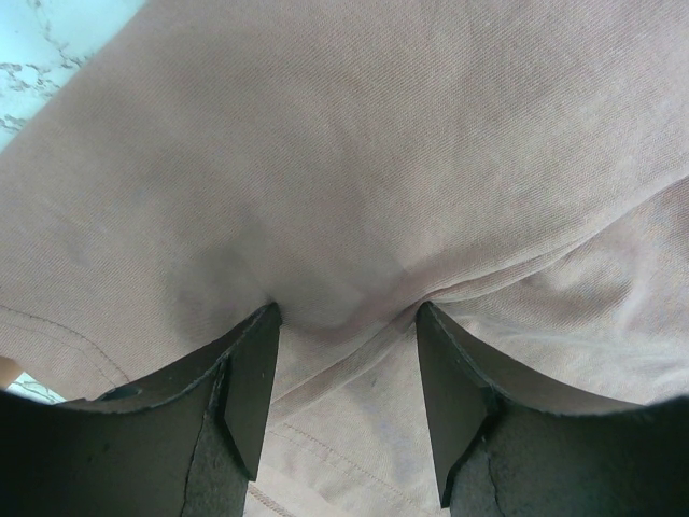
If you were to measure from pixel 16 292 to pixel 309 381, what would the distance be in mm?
110

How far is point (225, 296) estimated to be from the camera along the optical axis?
14.9 centimetres

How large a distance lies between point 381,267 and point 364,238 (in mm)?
12

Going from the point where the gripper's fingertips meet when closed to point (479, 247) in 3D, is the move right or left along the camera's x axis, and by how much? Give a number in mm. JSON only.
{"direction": "right", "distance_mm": 42}

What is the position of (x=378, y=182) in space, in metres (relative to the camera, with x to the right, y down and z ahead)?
(0.008, -0.023, 0.127)

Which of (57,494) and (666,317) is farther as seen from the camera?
(666,317)

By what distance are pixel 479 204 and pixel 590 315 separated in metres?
0.056

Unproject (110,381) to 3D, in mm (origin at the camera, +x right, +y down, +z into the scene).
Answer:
(-96, 48, 167)

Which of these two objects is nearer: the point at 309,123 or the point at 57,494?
the point at 57,494

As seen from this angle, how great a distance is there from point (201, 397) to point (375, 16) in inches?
3.69

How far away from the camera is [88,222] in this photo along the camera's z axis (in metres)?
0.136

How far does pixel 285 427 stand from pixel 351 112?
13.0cm

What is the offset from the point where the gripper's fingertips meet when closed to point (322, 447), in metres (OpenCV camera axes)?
(-0.011, 0.063, 0.035)

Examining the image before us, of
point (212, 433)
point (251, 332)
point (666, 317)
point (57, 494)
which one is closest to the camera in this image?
point (57, 494)

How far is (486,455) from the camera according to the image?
74 millimetres

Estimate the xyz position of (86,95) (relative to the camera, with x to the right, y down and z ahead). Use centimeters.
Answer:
(-7.5, -4.7, 11.9)

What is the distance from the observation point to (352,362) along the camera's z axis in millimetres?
158

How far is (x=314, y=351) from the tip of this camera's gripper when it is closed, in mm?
21

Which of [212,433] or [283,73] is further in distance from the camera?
[283,73]

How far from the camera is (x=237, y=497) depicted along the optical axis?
0.095 metres

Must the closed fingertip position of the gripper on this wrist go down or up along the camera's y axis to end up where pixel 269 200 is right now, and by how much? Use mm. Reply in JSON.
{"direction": "up", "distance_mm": 37}

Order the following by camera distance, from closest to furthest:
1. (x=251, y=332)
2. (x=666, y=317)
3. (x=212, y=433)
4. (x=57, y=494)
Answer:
(x=57, y=494), (x=212, y=433), (x=251, y=332), (x=666, y=317)

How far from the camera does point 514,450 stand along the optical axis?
0.199 ft

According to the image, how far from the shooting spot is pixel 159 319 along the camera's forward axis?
15.3 cm

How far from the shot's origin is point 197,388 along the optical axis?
0.077 m

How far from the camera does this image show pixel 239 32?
4.33 inches
